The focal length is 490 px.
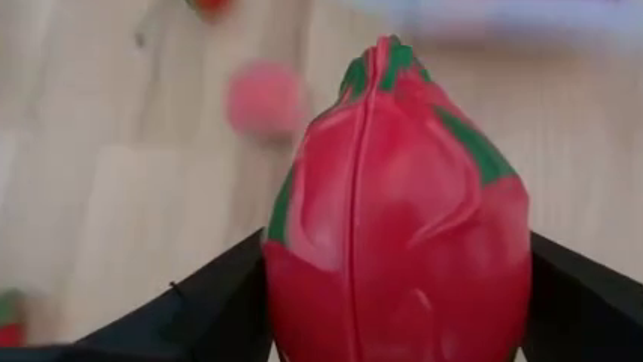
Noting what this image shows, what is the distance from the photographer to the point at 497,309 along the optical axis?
0.074 m

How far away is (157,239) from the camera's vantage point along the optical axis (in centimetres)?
21.0

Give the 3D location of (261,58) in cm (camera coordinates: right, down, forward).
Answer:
(-2.7, -5.5, 21.5)

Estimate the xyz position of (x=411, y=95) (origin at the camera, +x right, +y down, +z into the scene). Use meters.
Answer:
(0.015, -0.014, 0.077)

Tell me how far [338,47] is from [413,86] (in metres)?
0.135

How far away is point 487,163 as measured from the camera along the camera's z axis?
0.242ft

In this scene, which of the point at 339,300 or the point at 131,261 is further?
the point at 131,261

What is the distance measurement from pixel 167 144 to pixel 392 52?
15.7cm

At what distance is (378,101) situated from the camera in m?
0.076

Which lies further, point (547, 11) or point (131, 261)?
point (131, 261)

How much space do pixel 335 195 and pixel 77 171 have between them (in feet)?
0.632

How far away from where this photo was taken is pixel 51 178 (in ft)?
0.755

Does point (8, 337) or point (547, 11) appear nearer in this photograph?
point (547, 11)

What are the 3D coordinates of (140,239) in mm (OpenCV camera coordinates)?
(-77, 25, 212)

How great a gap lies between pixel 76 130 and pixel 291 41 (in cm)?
11.1

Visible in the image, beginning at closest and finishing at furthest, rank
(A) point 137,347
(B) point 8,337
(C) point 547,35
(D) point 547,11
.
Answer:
(A) point 137,347 < (D) point 547,11 < (C) point 547,35 < (B) point 8,337

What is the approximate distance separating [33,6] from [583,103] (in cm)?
26.8

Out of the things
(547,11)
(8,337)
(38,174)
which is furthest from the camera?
(38,174)

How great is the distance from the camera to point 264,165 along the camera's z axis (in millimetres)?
205

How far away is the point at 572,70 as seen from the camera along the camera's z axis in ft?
0.591

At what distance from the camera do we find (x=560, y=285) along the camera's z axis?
7.8 cm

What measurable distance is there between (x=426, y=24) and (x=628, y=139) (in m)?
0.085

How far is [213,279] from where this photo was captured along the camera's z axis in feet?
0.259
